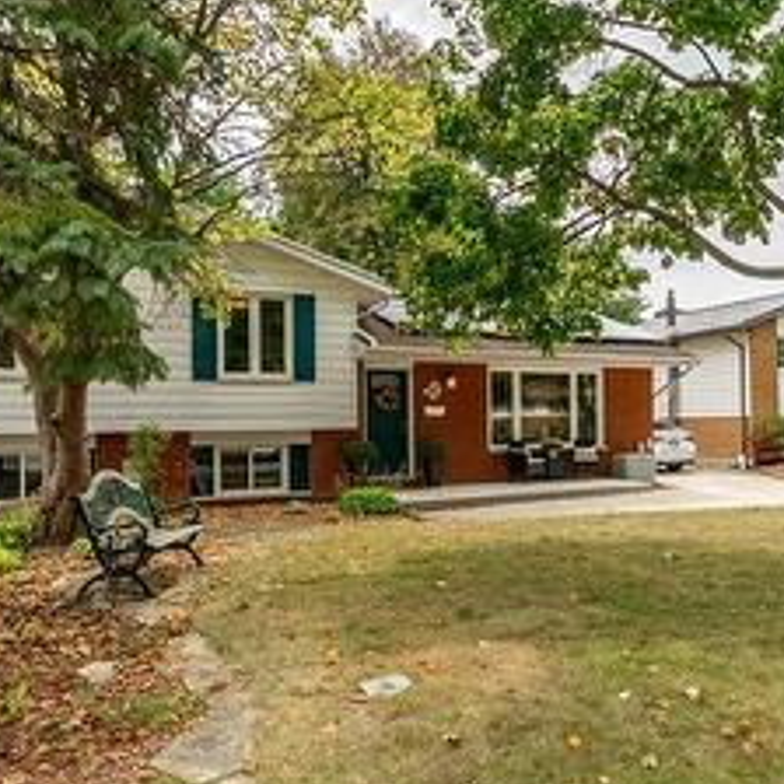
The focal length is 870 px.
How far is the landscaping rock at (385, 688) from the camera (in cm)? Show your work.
Endpoints: (360, 691), (412, 682)
Real size ~ 32.4 cm
Apparent size = sqrt((412 - 360)**2 + (691 - 682)**2) = 53 px
Distance = focal length * real size / apparent size = 870 * 32.4 / 53 = 531.8 cm
